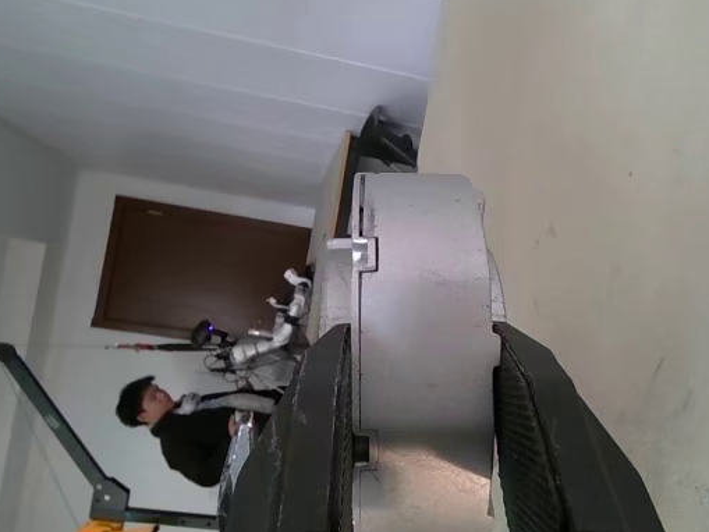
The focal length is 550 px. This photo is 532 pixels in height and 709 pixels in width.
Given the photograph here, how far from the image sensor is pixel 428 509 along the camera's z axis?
3.71 inches

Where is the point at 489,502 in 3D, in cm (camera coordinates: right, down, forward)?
(2.3, 4.0, 9.4)

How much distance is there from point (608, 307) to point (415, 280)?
208 mm

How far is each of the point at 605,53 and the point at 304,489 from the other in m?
0.311

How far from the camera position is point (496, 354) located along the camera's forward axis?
89 mm

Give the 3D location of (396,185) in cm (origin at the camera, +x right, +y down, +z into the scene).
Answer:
(0.8, -1.6, 10.9)

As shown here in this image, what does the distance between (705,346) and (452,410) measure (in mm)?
168

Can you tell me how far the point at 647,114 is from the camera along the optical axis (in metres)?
0.259

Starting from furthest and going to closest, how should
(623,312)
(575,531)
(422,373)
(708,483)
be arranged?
1. (623,312)
2. (708,483)
3. (422,373)
4. (575,531)

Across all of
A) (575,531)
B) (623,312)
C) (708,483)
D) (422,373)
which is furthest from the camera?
(623,312)

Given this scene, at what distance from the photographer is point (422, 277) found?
94mm

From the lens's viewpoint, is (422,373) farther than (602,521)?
Yes

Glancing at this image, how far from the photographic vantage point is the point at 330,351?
0.085 meters

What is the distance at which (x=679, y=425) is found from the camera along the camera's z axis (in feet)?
0.707

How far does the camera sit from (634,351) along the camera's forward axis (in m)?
0.245

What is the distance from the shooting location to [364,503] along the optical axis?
9.5 cm

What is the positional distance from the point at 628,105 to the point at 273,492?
0.278m

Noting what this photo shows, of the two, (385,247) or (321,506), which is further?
(385,247)

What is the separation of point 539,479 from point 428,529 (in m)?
0.033

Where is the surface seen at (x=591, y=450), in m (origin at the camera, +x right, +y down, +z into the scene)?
(0.030, 0.023, 0.069)

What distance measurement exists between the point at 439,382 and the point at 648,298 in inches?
7.54

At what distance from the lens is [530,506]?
0.244ft

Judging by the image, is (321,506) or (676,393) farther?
(676,393)
